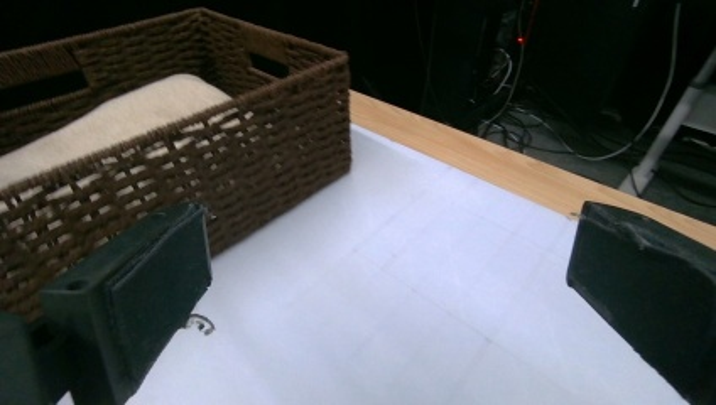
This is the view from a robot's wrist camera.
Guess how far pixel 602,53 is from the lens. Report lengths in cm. 132.1 centimetres.
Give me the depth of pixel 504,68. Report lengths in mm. 1721 millimetres.
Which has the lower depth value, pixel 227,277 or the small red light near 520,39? Pixel 227,277.
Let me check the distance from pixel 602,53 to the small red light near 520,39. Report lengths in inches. 18.1 inches.
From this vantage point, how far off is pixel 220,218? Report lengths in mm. 284 millimetres.
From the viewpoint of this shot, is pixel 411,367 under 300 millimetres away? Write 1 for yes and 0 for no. 1
